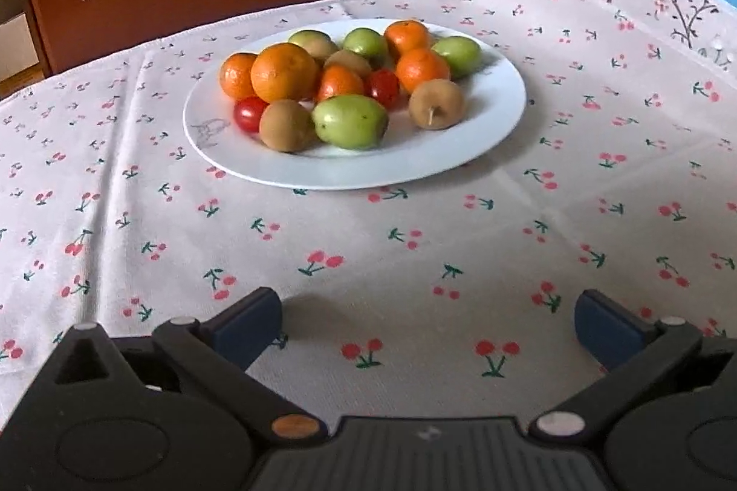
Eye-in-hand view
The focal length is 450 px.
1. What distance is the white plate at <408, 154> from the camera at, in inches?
Roughly 8.4 in.
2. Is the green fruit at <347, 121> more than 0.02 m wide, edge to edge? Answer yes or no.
Yes
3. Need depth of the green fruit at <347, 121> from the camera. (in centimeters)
Approximately 20.7 cm.
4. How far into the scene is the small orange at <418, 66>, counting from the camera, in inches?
9.6 in from the camera.
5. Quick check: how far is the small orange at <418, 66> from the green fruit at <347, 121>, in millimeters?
I get 61 mm.
